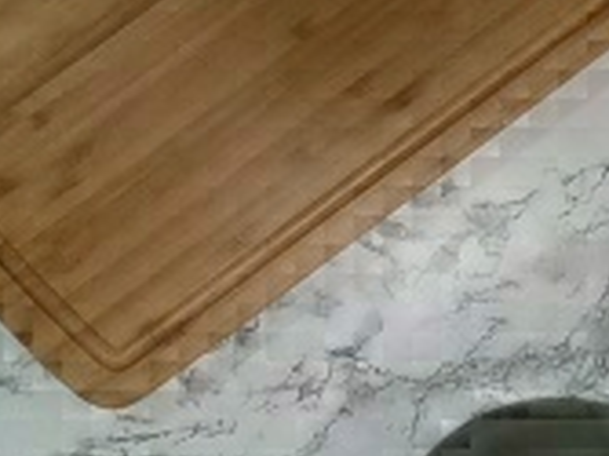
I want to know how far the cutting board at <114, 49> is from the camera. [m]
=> 0.488
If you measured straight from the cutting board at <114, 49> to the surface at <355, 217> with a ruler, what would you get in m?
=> 0.127
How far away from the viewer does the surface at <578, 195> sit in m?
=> 0.495
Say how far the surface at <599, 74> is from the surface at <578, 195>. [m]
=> 0.055
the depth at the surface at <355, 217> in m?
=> 0.489
